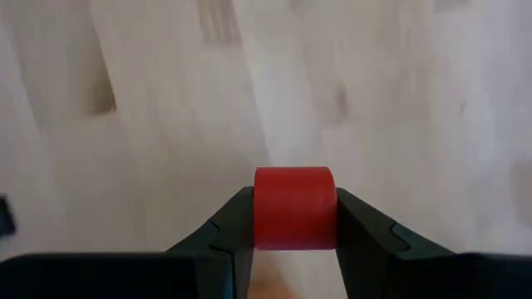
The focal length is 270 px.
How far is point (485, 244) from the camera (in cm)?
27.1
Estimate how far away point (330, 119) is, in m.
0.223
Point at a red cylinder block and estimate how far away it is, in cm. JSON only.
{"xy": [293, 206], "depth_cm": 9.6}
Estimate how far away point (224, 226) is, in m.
0.072
